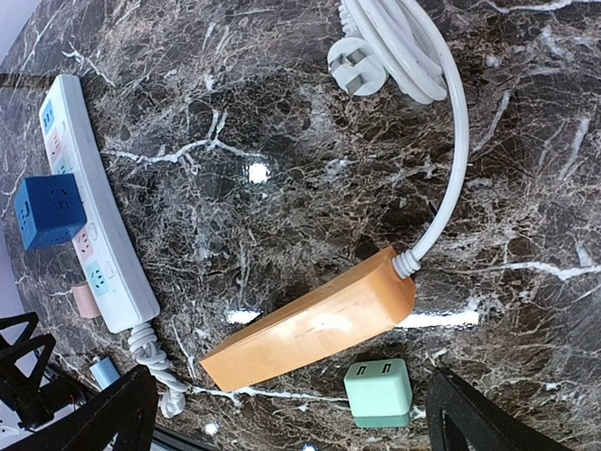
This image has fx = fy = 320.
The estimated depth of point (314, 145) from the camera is 20.1cm.
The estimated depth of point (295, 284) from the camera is 22.7cm.
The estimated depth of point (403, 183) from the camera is 18.2cm.
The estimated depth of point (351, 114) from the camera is 18.7cm.
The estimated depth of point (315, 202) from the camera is 20.8cm.
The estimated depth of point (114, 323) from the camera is 29.7cm.
